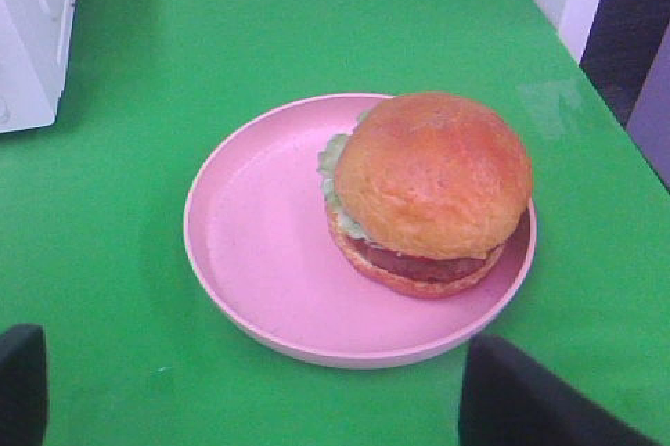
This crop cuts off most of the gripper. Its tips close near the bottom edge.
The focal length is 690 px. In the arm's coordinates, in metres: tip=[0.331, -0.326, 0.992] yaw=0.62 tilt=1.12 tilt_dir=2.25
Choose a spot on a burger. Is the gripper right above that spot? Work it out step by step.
Burger: pixel (429, 193)
Going straight down, the gripper lands: below the picture
Error right in the picture ≈ 0.062 m
Error up in the picture ≈ 0.165 m
Picture right, in the arm's axes = (cos(yaw), sin(yaw)) = (cos(0.62), sin(0.62)) = (0.814, 0.581)
Picture up, in the arm's axes = (-sin(yaw), cos(yaw)) = (-0.581, 0.814)
Move = error right · picture right + error up · picture up = 0.062 · (0.814, 0.581) + 0.165 · (-0.581, 0.814) = (-0.045, 0.170) m
Target = tip + move = (0.331, -0.326) + (-0.045, 0.170) = (0.286, -0.156) m
Distance to move = √((-0.045)² + 0.170²) = 0.176 m
Lined up (within 0.02 m)? 0.176 ≥ 0.02, so no
